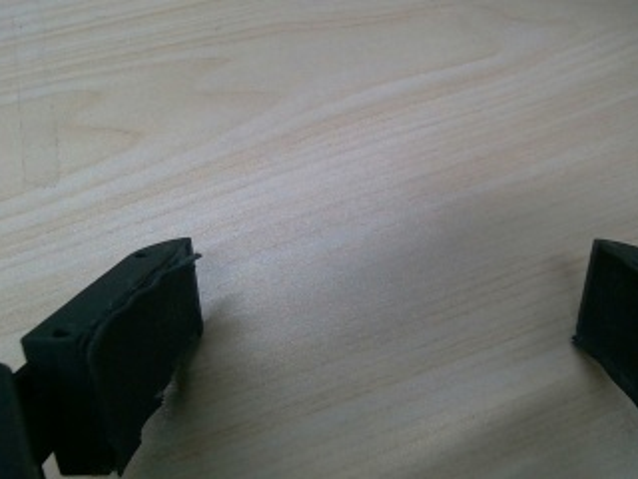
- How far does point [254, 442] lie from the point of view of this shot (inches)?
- 3.7in
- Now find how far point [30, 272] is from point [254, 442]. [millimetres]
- 73mm
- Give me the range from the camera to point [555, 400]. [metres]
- 0.093m
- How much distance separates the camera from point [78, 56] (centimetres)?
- 15.2cm
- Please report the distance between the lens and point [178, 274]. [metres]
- 0.084m
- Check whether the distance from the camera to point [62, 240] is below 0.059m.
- nope
